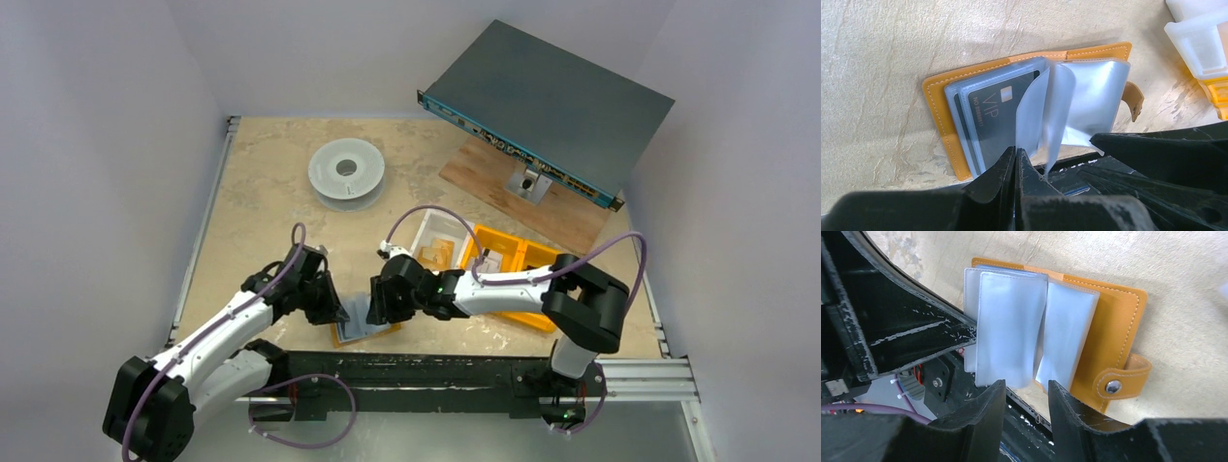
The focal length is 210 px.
How far is the mustard-orange card holder near (938, 102) from me, looking through this camera? (Unit: centimeters) A rough figure will do. Write numbers in words.
=> thirteen centimetres
How far back is point (1091, 22) relative to point (842, 85), as seen by the camera? (Unit: centimeters) A rough figure will do. Write numbers in words.
=> five centimetres
Tell me the distance from the camera to point (853, 166). (Unit: centimeters) A rough figure will do. Write numbers in words.
=> thirteen centimetres
Say whether point (1068, 138) is located less than 10 centimetres from the camera that shot this. (yes/no)
=> no
What's the distance between point (853, 166) and the mustard-orange card holder near (938, 102)? (Unit: centimeters) A rough figure will do. Write numbers in words.
=> seven centimetres
which is nearer, point (1198, 27) or point (943, 98)
=> point (943, 98)
Find the distance between point (1068, 51) and the camera. (Unit: centimeters) A rough figure will do. Write numbers in words.
=> sixteen centimetres
How far is point (1198, 27) from point (1068, 51)? (Unit: centimeters) A rough figure will do. Write numbers in words.
=> ten centimetres
